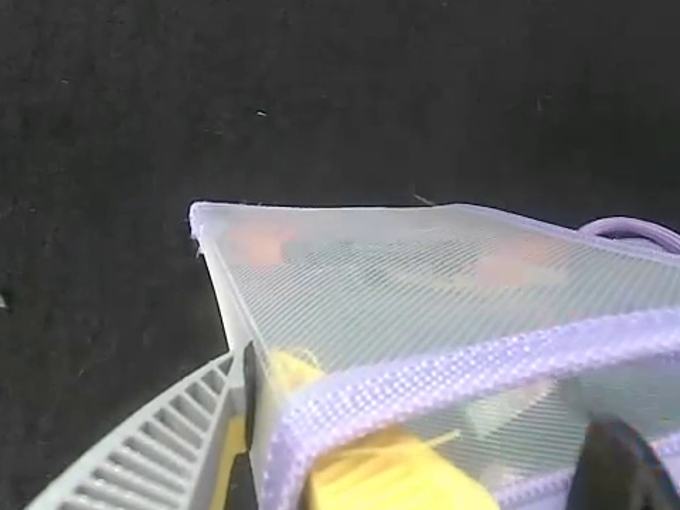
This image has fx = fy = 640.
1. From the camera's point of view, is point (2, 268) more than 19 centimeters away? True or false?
true
